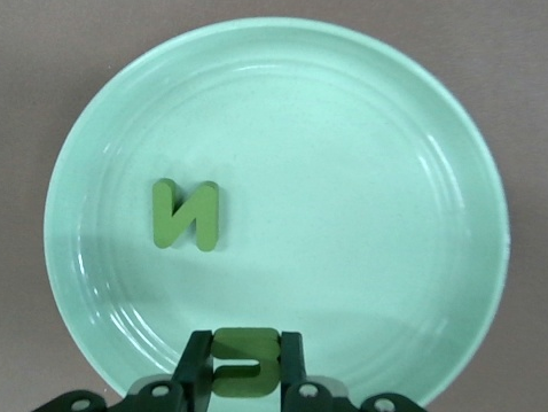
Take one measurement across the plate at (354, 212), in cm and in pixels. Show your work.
Actual size ≈ 18.8 cm
Opposite edges: (48, 198), (507, 218)
Apparent size = √((507 − 48)² + (218 − 198)²) = 459 px
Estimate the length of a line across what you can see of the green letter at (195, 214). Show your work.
Actual size ≈ 2.9 cm
Opposite edges: (154, 213), (218, 216)
Apparent size = √((218 − 154)² + (216 − 213)²) = 64 px
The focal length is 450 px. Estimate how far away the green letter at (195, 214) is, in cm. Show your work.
Depth = focal length × actual size ÷ apparent size = 450 × 2.9 ÷ 64 = 20.4 cm
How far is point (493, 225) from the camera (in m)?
0.181
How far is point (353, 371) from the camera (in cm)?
22.6
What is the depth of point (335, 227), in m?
0.208
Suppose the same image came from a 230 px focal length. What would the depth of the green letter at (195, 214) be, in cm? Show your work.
Depth = focal length × actual size ÷ apparent size = 230 × 2.9 ÷ 64 = 10.4 cm
